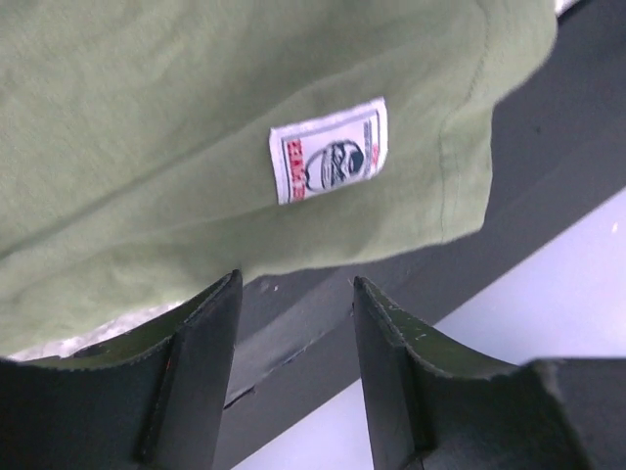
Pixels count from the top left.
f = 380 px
Estimate how far from the lens the surface at column 89, row 440 is. Measure in m. Answer: 0.055
Between the surface at column 399, row 117 and the surface at column 89, row 440, how far is it (m)? Answer: 0.134
Estimate depth: the surface at column 608, row 36. Measure in m. Answer: 0.157
